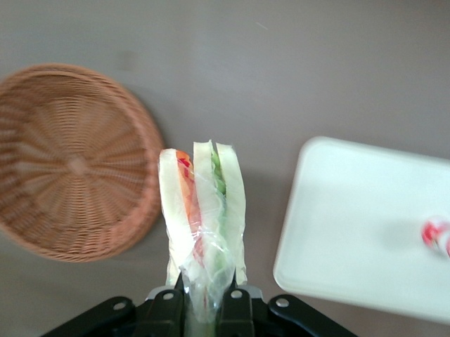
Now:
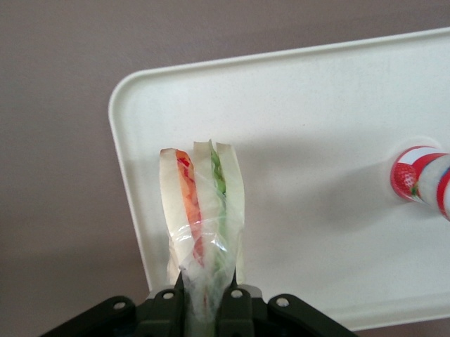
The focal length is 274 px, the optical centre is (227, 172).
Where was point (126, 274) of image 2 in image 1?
[264, 231]
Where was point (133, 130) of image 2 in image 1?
[305, 159]
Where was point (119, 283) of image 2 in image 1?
[258, 235]
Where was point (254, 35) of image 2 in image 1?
[380, 135]
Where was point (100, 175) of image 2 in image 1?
[276, 175]
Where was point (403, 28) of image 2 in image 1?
out of view
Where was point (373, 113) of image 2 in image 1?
[423, 192]
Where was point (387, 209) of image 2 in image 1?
[413, 243]
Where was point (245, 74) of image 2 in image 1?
[369, 152]
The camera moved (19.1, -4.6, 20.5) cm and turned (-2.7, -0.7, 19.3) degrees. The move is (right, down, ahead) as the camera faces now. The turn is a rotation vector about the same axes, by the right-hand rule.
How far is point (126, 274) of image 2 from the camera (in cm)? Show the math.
In image 1: (264, 231)
Lens distortion: small
Without the rotation = (264, 231) rotated by (2.7, 0.7, -19.3) degrees = (282, 202)
Disparity in x = 282 - 126 = 156 px
Pixels from centre = 282 - 227 = 55 px
Depth = (focal length * move right - pixels from centre * move ahead) / disparity = (274 * 19.1 - 55 * 20.5) / 156 = (5233.4 - 1127.5) / 156 = 4105.9 / 156 = 26.3 cm
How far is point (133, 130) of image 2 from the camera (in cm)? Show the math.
In image 1: (305, 159)
Lens distortion: small
Without the rotation = (305, 159) rotated by (2.7, 0.7, -19.3) degrees = (298, 120)
Disparity in x = 298 - 133 = 165 px
Pixels from centre = 298 - 227 = 71 px
Depth = (focal length * move right - pixels from centre * move ahead) / disparity = (274 * 19.1 - 71 * 20.5) / 165 = (5233.4 - 1455.5) / 165 = 3777.9 / 165 = 22.9 cm
